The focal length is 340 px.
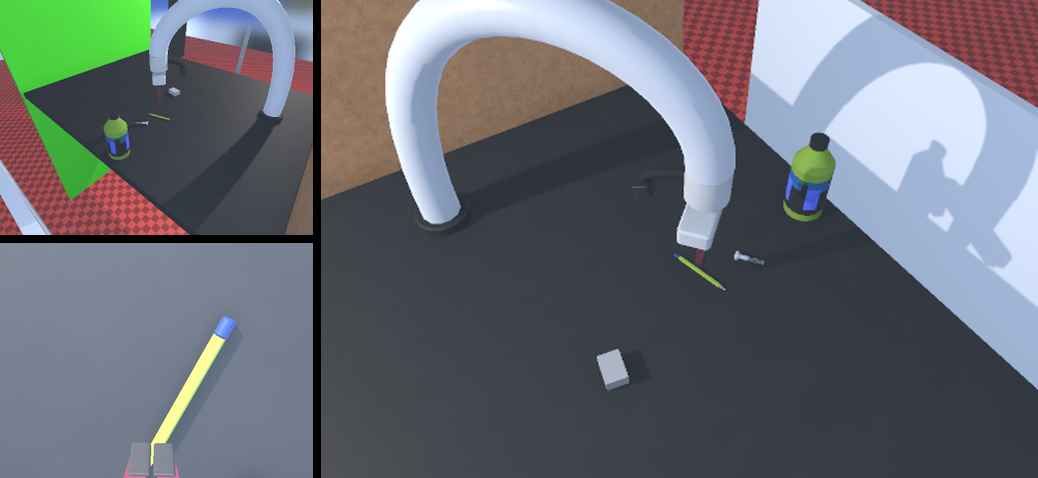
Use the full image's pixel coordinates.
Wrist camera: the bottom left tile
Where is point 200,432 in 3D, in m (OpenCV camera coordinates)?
(0.026, 0.042, 0.201)

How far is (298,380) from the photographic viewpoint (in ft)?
0.632

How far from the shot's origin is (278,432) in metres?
0.201

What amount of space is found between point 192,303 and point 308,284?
0.061m

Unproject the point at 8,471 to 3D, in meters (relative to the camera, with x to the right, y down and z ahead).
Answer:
(-0.089, 0.067, 0.208)

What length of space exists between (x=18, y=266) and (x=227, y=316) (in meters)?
0.112

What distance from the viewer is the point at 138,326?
184 millimetres

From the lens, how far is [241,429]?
0.658ft

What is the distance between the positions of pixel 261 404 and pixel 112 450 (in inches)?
3.59

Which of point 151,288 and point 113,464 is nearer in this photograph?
point 151,288

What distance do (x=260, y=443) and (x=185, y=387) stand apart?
0.059m

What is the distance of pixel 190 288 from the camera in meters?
0.179

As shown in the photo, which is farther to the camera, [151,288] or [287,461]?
[287,461]

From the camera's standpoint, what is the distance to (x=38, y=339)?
186 mm

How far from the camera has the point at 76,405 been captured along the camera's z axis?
0.196 metres

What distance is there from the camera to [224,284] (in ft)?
0.585

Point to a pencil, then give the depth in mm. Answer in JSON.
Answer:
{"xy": [193, 381], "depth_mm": 185}

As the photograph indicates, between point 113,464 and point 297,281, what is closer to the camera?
point 297,281
